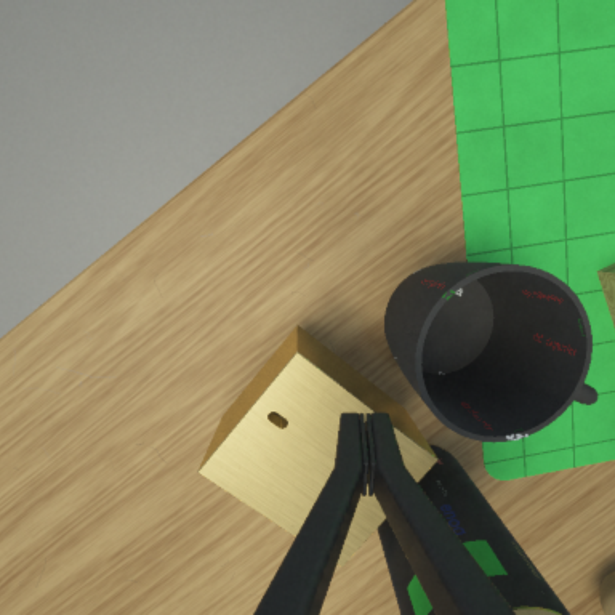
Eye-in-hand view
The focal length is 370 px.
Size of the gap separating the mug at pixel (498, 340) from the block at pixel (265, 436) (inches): 0.7 inches
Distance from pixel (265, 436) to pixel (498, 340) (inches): 5.9 inches
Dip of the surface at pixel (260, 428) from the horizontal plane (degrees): 1 deg
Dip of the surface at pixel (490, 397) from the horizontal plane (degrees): 88 deg
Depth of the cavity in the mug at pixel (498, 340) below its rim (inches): 2.9 inches
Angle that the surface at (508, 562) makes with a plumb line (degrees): 1 deg
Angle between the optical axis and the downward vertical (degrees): 10 deg
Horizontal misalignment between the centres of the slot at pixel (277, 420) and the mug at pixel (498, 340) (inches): 4.1 inches
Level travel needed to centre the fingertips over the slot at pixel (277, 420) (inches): 1.5 inches
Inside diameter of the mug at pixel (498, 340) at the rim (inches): 2.9 inches
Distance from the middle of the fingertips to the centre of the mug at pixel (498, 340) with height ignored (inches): 2.7 inches
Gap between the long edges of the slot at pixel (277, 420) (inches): 0.2 inches
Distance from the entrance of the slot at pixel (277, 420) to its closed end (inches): 0.4 inches
